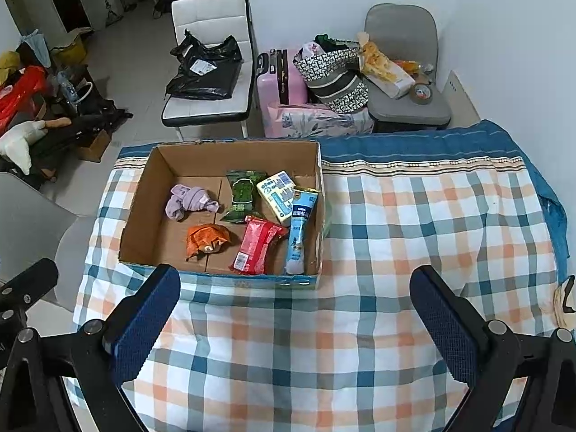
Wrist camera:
In terms of the image's left and right, which way does the crumpled lilac cloth located at [190, 200] go to reach the light blue tube?

Right

For the red packet located at [256, 245], the stationary target, which direction must the open cardboard box located at [138, 206] be moved horizontally in the image?

Right

Hey, how would you shift the yellow-blue pack located at [280, 197] so it ends up where the red packet located at [256, 245] is? Use the camera's left/right, up/down and forward/back. Give it in cm.

3.9 centimetres left / 8.1 centimetres down / 4.0 centimetres back

